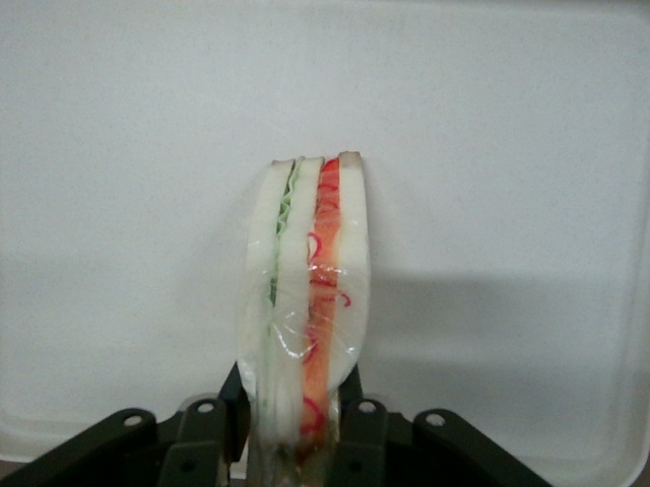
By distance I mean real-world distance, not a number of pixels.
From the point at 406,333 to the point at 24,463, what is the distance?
23.2 centimetres

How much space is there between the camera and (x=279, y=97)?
201mm

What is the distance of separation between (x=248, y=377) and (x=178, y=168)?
0.125m

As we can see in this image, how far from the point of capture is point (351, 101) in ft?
0.657

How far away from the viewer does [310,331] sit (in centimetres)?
13.7

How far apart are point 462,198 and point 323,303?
0.104m

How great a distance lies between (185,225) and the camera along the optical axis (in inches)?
8.28

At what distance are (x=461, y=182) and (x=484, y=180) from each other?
0.47 inches

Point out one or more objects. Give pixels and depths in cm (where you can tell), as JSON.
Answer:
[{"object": "tray", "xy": [528, 152]}, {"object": "sandwich", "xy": [305, 304], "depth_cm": 14.2}]

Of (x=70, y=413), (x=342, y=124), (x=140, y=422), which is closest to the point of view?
(x=140, y=422)

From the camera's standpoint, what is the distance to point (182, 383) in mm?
221

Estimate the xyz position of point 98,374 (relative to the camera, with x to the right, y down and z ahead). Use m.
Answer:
(-0.130, 0.071, 0.221)

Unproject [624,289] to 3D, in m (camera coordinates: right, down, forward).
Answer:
(0.156, 0.022, 0.206)

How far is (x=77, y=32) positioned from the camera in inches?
7.89

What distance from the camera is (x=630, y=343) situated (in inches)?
8.23

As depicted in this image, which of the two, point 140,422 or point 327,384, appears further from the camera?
point 327,384

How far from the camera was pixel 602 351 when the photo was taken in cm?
21.0

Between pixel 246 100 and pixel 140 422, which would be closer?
pixel 140 422
